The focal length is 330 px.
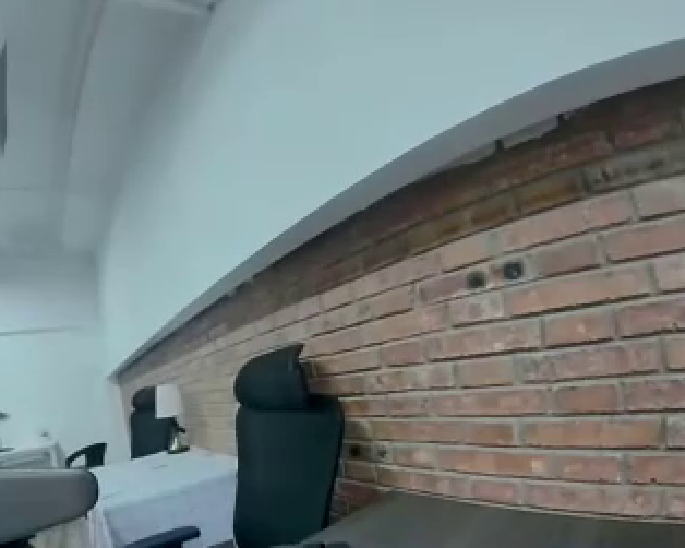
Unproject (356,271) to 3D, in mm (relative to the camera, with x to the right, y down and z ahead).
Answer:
(34, -6, 815)

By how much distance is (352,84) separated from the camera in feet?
2.280

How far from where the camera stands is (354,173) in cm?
66.5

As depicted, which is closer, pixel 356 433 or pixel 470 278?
pixel 470 278

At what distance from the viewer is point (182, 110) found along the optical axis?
1482mm

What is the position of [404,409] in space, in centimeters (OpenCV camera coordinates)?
(13.9, 28.7, 66.2)

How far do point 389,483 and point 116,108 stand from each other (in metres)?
2.827

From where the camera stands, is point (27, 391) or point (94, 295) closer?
point (27, 391)

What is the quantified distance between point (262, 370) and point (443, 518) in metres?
0.593

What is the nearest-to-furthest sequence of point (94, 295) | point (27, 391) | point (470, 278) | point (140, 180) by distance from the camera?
1. point (470, 278)
2. point (140, 180)
3. point (27, 391)
4. point (94, 295)

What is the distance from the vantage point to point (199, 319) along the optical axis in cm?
148.4

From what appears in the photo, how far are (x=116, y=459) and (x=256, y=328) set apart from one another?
128.20 inches

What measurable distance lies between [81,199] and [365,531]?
3.725 meters

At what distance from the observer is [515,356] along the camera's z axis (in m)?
0.523

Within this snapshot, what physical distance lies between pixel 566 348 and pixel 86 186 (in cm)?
364.4

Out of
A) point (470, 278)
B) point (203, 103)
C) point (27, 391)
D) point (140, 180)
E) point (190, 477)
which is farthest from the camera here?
point (27, 391)

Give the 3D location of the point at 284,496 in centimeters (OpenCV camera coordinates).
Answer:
(-14.6, 54.4, 67.8)

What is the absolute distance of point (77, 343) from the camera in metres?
3.073

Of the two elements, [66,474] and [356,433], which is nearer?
[66,474]

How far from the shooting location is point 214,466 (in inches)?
42.18

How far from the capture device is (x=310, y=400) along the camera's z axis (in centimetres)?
73.8

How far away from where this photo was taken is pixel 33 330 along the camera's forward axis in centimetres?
278.8

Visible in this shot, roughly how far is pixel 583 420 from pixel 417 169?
522mm
